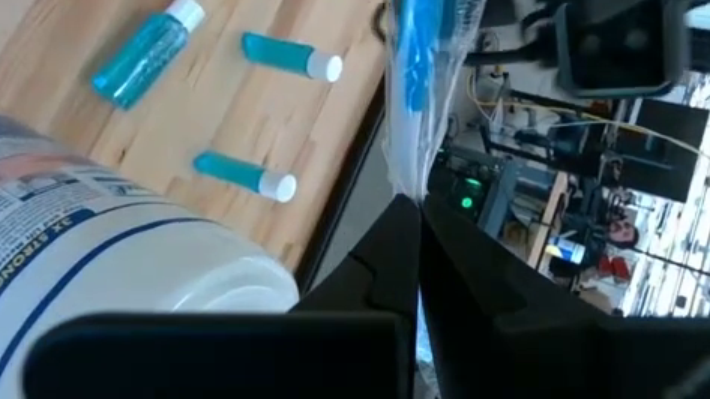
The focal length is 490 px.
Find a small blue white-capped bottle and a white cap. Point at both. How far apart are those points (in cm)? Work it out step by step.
Small blue white-capped bottle: at (288, 56), depth ≈ 40.4 cm
White cap: at (326, 63), depth ≈ 38.9 cm
Gap in the image plane ≈ 3.3 cm
Depth gap = 40.4 − 38.9 = 1.5 cm
Distance = √(gap in the image plane² + depth gap²) = √(3.3² + 1.5²) = 3.6 cm
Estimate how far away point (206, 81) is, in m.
0.402
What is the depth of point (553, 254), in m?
3.217
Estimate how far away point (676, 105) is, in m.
3.498
